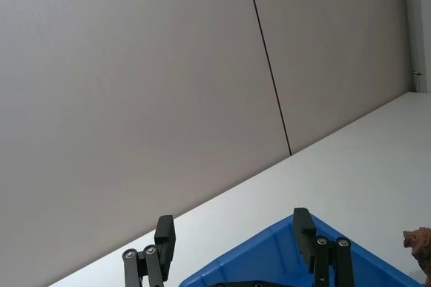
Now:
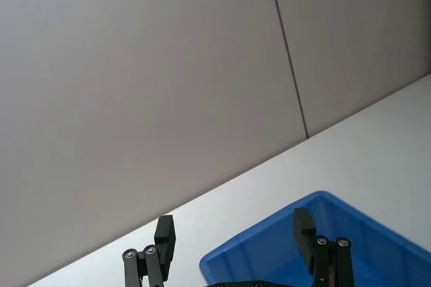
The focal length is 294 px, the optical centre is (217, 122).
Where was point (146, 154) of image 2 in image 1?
[126, 172]
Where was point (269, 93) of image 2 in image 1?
[252, 110]
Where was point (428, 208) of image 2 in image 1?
[407, 227]
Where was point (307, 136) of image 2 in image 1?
[290, 153]
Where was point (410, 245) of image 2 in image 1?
[389, 269]
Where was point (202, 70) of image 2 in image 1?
[185, 87]
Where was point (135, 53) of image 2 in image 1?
[117, 69]
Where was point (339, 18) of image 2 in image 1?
[321, 38]
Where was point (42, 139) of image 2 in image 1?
[17, 156]
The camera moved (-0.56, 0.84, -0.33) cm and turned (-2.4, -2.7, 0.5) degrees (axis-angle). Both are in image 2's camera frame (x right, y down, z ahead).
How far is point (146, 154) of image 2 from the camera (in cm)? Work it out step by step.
Match in image 1: (126, 172)
Lens distortion: small
With the camera's turn undone = (126, 172) rotated by (2.4, 2.7, -0.5) degrees = (142, 160)
Disparity in y = 160 - 154 = 6 px, too small to triangulate
Depth ≈ 49.7 cm
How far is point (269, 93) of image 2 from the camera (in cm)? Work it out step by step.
Match in image 1: (252, 110)
Lens distortion: small
With the camera's turn undone = (252, 110) rotated by (2.4, 2.7, -0.5) degrees = (266, 97)
Disparity in y = 97 - 93 = 4 px, too small to triangulate
Depth ≈ 58.4 cm
